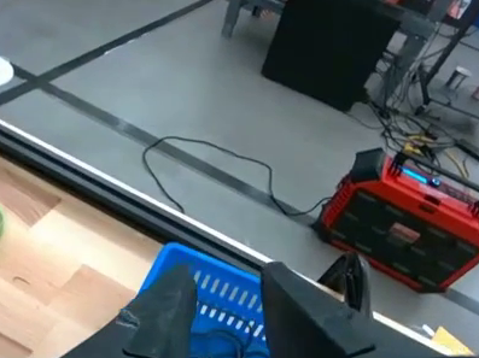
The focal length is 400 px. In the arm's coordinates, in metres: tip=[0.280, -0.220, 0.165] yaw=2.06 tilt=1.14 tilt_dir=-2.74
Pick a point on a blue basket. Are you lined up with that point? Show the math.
Blue basket: at (228, 309)
Where the gripper would land if it went straight down: below the image
Gap right in the image ≈ 0.044 m
Gap up in the image ≈ 0.085 m
Image right, in the arm's axes = (cos(yaw), sin(yaw)) = (cos(2.06), sin(2.06)) = (-0.470, 0.883)
Image up, in the arm's axes = (-sin(yaw), cos(yaw)) = (-0.883, -0.470)
Move = gap right * image right + gap up * image up = 0.044 * (-0.470, 0.883) + 0.085 * (-0.883, -0.470) = (-0.096, -0.001) m
Goal = tip + move = (0.280, -0.220) + (-0.096, -0.001) = (0.184, -0.221) m
Distance to move = sqrt((-0.096)^2 + (-0.001)^2) = 0.096 m
Lined up (within 0.02 m)? 0.096 >= 0.02, so no
